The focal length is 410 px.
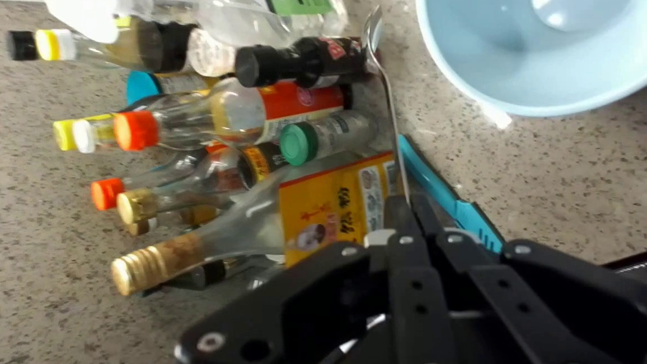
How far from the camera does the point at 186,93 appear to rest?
16.54 inches

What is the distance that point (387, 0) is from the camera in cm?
41.8

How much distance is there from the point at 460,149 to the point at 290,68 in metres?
0.18

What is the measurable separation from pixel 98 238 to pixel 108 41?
0.27 metres

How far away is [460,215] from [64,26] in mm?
597

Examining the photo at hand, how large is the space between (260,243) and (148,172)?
6.41 inches

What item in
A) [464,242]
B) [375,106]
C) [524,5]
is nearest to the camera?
[464,242]

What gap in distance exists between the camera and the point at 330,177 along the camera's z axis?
0.38m

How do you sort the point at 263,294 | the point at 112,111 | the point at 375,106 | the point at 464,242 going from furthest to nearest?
1. the point at 112,111
2. the point at 375,106
3. the point at 464,242
4. the point at 263,294

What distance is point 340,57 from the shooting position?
394 millimetres

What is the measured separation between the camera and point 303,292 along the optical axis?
10.2cm

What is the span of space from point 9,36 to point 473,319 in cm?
54.5

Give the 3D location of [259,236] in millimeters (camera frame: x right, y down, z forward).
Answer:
(-58, 49, 372)

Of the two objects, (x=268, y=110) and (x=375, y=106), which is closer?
(x=268, y=110)

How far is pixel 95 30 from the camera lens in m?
0.32

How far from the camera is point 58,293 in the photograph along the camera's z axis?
44.8 centimetres

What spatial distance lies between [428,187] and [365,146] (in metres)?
0.08

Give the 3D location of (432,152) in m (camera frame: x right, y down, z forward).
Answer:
(0.113, -0.030, 0.422)

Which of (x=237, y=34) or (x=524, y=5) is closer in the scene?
(x=524, y=5)

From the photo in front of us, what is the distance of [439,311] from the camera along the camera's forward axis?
8.8 cm

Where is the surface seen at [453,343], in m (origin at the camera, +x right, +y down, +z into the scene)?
(0.024, 0.030, 0.076)

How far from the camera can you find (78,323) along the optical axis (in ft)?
1.46

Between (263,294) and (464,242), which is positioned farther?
(464,242)
